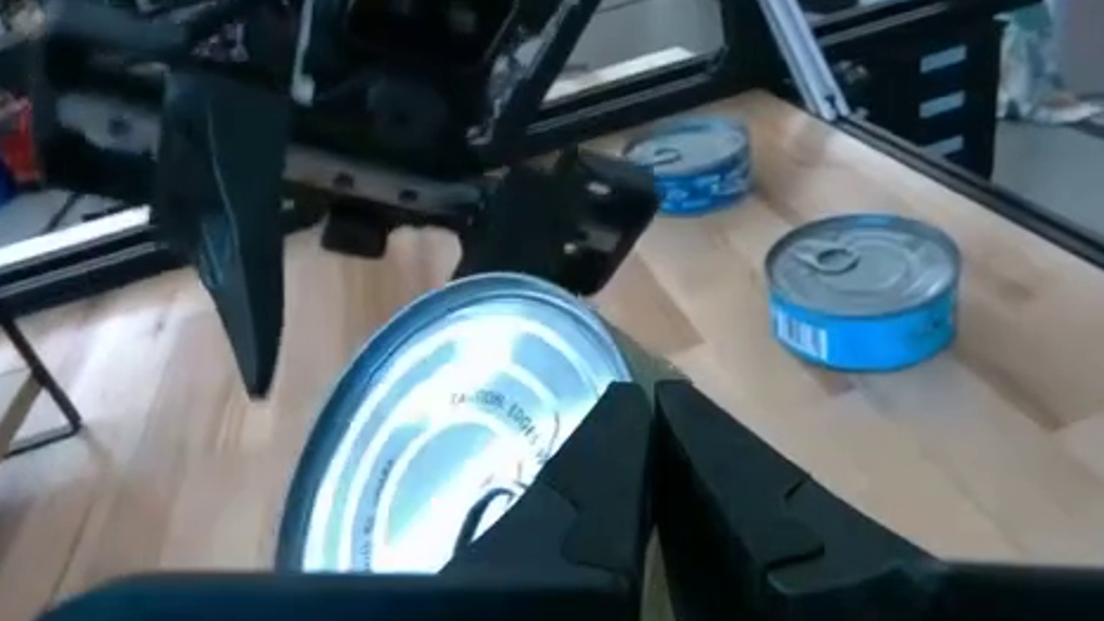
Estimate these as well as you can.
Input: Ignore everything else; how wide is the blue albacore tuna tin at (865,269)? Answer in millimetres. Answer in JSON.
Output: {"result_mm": 75}
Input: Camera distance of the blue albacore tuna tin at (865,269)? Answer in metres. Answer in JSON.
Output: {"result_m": 0.346}
